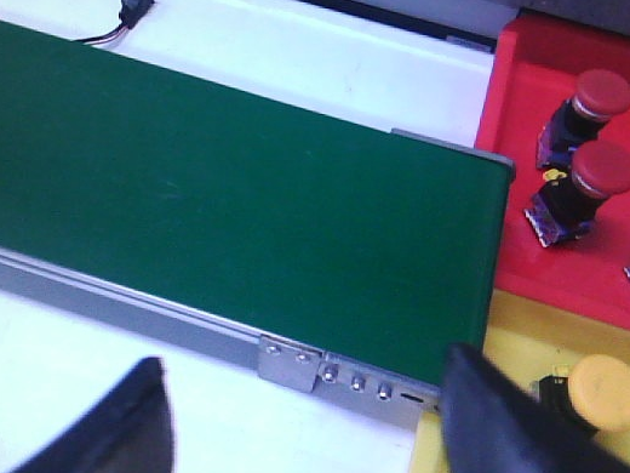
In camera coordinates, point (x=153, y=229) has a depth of 12.7 in.
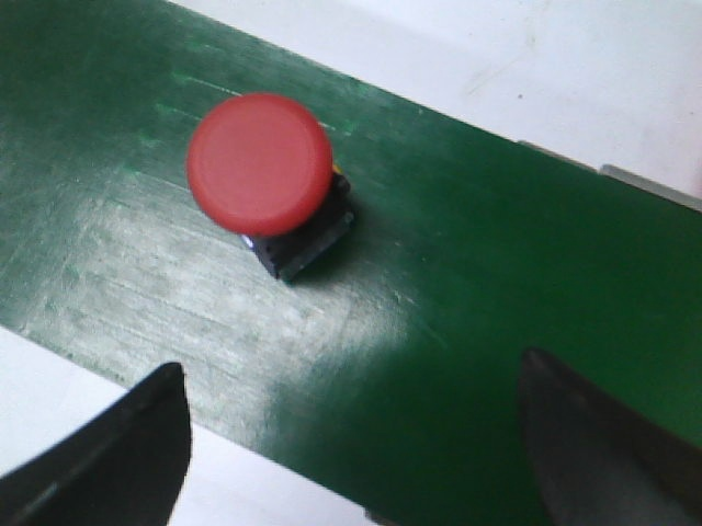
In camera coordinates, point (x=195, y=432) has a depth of 10.5 in.
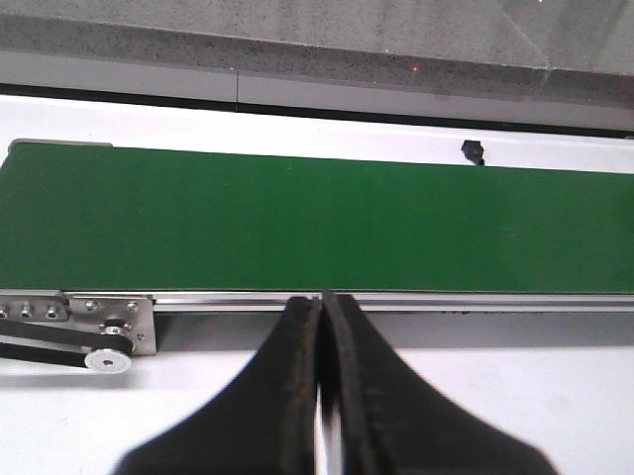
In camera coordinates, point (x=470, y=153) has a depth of 23.6 in.
